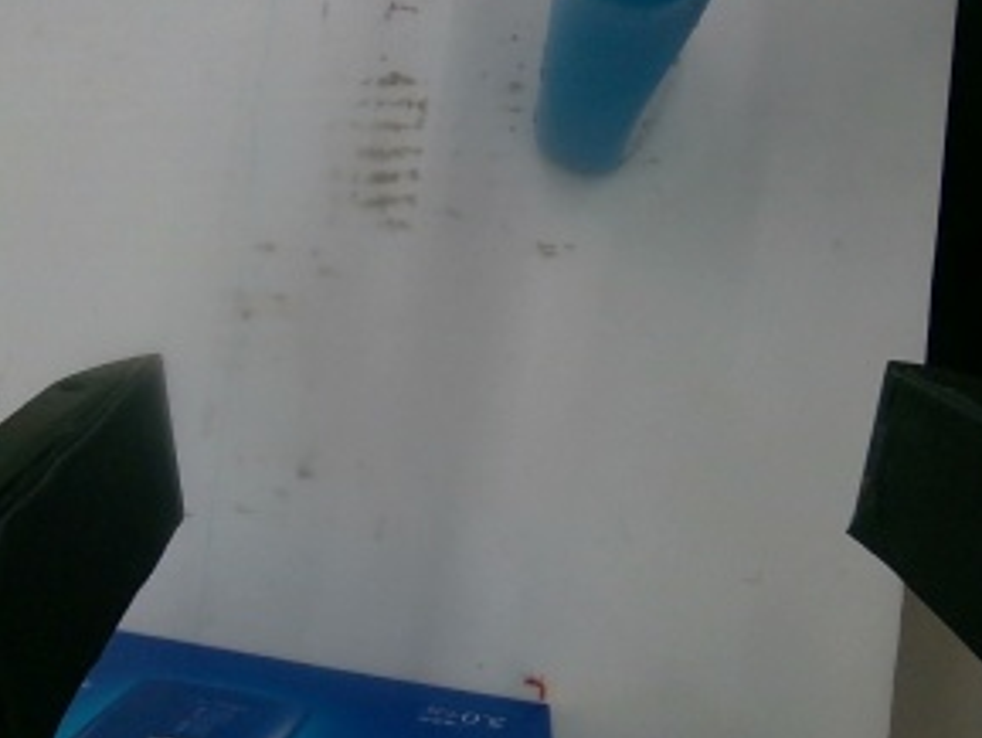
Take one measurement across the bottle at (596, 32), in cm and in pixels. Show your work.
True span ≈ 4.1 cm
Opposite edges: (552, 8), (665, 70)
Span in pixels = √((665 - 552)² + (70 - 8)²) = 129 px
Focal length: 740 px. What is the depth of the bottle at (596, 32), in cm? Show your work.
Distance = focal length · true span / span in pixels = 740 · 4.1 / 129 = 23.5 cm
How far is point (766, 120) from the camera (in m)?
0.32
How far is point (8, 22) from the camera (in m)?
0.35
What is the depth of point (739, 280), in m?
0.32
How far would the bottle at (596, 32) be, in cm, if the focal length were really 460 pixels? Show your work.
Distance = focal length · true span / span in pixels = 460 · 4.1 / 129 = 14.6 cm
